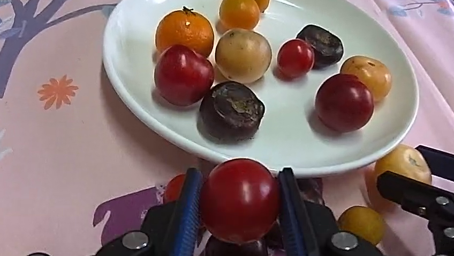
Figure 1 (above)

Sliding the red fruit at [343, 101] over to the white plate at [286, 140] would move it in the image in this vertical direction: down.
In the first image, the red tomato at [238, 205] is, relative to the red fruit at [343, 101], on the left.
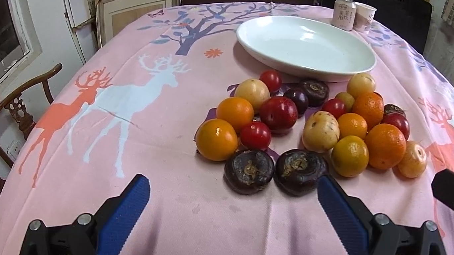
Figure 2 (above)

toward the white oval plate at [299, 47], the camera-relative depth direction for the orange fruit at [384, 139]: farther
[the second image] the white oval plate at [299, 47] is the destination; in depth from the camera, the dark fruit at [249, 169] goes farther
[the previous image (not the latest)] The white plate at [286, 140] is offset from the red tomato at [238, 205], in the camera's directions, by 32 mm right, 5 mm up and 120 mm forward.
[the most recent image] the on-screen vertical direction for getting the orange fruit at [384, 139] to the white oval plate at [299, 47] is up
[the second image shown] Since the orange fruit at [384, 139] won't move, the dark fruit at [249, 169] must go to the right in the image to meet it.
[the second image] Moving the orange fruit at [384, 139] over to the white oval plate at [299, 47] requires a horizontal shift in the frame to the left.
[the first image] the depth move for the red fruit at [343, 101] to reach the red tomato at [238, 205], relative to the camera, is closer
